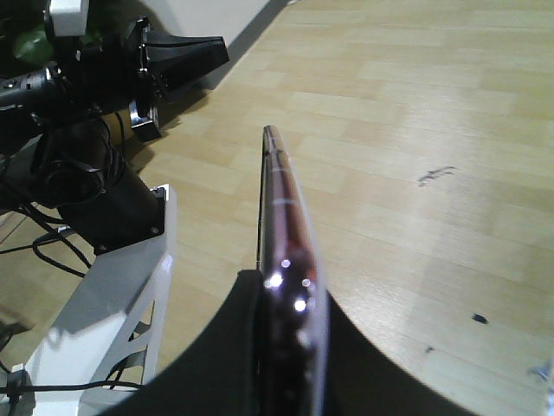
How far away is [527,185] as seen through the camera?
1323 millimetres

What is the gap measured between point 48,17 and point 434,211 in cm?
123.7

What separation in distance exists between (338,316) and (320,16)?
2.416 m

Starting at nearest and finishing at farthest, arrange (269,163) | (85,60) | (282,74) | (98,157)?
(269,163) → (85,60) → (98,157) → (282,74)

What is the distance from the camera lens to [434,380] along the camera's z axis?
1079mm

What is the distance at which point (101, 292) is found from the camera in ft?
1.708

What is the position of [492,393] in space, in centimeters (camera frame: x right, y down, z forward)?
(50.3, 46.2, 102.7)

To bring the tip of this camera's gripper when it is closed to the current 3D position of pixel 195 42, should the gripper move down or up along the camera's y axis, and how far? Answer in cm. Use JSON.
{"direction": "up", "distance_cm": 17.1}

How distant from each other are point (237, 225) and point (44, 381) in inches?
41.96

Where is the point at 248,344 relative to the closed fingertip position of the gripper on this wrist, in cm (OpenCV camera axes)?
(-0.6, -0.3, -4.3)

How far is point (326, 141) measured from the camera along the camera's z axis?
1.684m

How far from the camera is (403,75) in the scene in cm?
180.1

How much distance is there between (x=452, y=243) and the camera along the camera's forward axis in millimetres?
1281

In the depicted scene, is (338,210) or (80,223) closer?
(80,223)

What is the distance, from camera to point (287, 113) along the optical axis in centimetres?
185.6

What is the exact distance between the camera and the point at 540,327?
42.68 inches

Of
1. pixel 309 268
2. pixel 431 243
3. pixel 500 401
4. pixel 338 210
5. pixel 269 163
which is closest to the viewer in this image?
pixel 309 268

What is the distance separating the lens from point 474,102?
1.598m

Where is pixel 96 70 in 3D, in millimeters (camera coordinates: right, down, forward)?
(-161, -111, 377)

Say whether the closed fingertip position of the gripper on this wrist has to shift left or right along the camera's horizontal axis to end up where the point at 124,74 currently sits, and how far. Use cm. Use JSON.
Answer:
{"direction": "left", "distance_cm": 13.8}

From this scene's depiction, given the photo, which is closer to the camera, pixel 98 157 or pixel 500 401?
pixel 98 157

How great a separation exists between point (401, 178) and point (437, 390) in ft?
2.232

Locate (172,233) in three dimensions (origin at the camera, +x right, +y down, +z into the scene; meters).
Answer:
(-0.141, 0.048, 0.565)

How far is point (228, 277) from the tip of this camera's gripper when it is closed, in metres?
1.320

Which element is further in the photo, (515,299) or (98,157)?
(515,299)

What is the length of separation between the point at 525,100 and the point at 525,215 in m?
0.511

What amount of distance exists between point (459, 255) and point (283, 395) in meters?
1.281
